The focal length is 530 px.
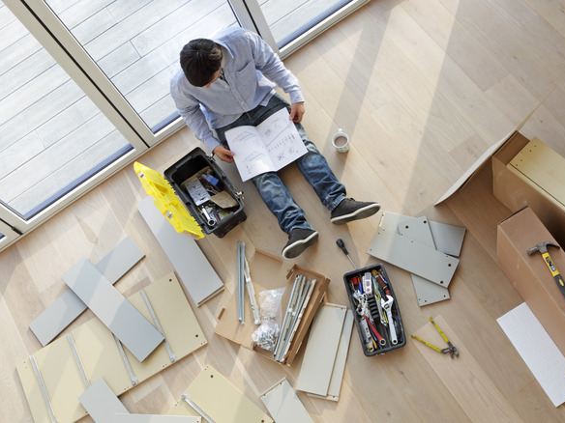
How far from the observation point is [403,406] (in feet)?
7.01

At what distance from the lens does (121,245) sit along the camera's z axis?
265cm

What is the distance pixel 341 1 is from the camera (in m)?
2.85

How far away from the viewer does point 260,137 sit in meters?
2.56

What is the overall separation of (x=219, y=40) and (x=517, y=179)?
4.39ft

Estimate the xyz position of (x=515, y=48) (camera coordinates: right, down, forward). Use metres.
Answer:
(1.17, -0.82, 2.58)

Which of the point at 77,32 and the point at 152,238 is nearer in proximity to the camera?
the point at 77,32

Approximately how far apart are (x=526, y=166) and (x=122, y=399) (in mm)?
1992

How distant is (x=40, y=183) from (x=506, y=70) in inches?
94.5

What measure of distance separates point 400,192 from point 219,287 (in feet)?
3.14

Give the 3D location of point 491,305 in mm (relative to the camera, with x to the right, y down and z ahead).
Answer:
(889, 401, 2188)

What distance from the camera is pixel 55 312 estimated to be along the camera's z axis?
8.52 feet

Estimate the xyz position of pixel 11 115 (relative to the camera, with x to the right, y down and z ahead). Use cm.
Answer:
(-124, -44, 249)

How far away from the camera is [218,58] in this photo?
2.03 meters

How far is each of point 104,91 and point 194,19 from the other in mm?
563

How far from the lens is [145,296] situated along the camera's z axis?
2.54 meters

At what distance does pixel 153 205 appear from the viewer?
2.71m

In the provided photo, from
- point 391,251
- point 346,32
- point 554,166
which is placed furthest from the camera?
point 346,32

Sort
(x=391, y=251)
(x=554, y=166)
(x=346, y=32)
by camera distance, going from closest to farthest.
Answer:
(x=554, y=166) → (x=391, y=251) → (x=346, y=32)

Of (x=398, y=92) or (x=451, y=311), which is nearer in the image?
(x=451, y=311)

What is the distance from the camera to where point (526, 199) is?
6.86 ft

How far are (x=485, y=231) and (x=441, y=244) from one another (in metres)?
0.20
